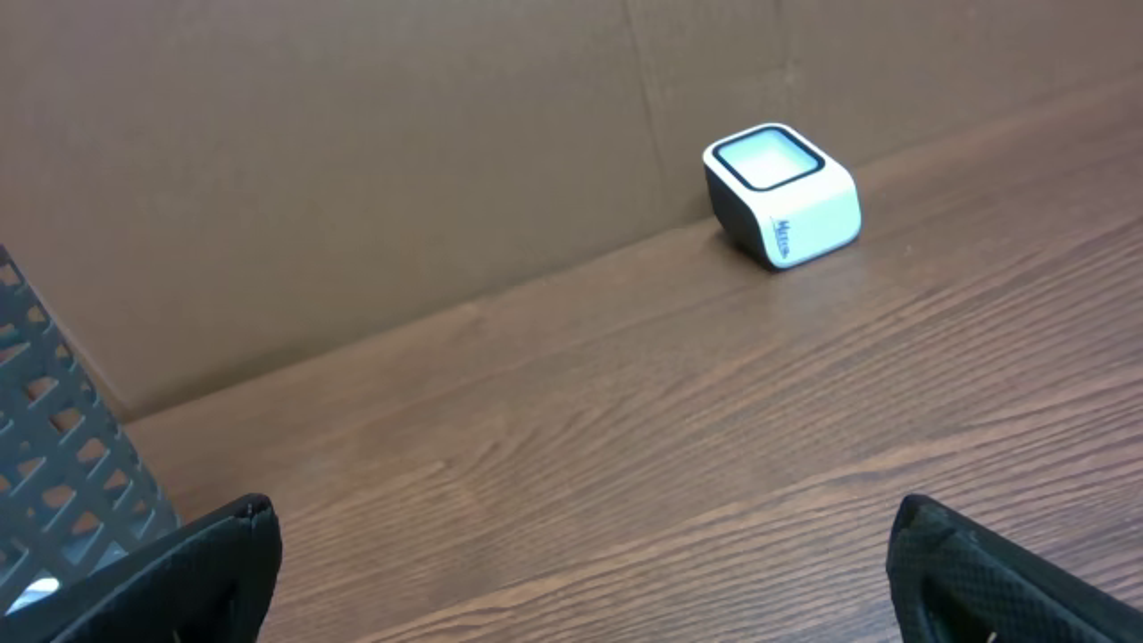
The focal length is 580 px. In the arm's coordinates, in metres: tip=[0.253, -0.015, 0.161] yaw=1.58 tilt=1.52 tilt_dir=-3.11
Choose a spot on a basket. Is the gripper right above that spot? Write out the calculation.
Basket: at (65, 468)
Spot straight below the gripper: below the picture
Offset right in the picture ≈ -0.271 m
Offset up in the picture ≈ 0.140 m
Picture right, in the arm's axes = (cos(yaw), sin(yaw)) = (cos(1.58), sin(1.58)) = (-0.009, 1.000)
Picture up, in the arm's axes = (-sin(yaw), cos(yaw)) = (-1.000, -0.009)
Move = offset right × picture right + offset up × picture up = -0.271 × (-0.009, 1.000) + 0.140 × (-1.000, -0.009) = (-0.138, -0.272) m
Goal = tip + move = (0.253, -0.015) + (-0.138, -0.272) = (0.115, -0.287) m
Length of the move = √((-0.138)² + (-0.272)²) = 0.305 m
Lined up (within 0.02 m)? 0.305 ≥ 0.02, so no
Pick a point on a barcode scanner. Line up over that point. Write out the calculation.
Barcode scanner: at (783, 193)
Spot straight below the gripper: below the picture
Offset right in the picture ≈ 0.145 m
Offset up in the picture ≈ 0.399 m
Picture right, in the arm's axes = (cos(yaw), sin(yaw)) = (cos(1.58), sin(1.58)) = (-0.009, 1.000)
Picture up, in the arm's axes = (-sin(yaw), cos(yaw)) = (-1.000, -0.009)
Move = offset right × picture right + offset up × picture up = 0.145 × (-0.009, 1.000) + 0.399 × (-1.000, -0.009) = (-0.400, 0.141) m
Goal = tip + move = (0.253, -0.015) + (-0.400, 0.141) = (-0.147, 0.126) m
Length of the move = √((-0.400)² + 0.141²) = 0.424 m
Lined up before the move (within 0.02 m)? 0.424 ≥ 0.02, so no
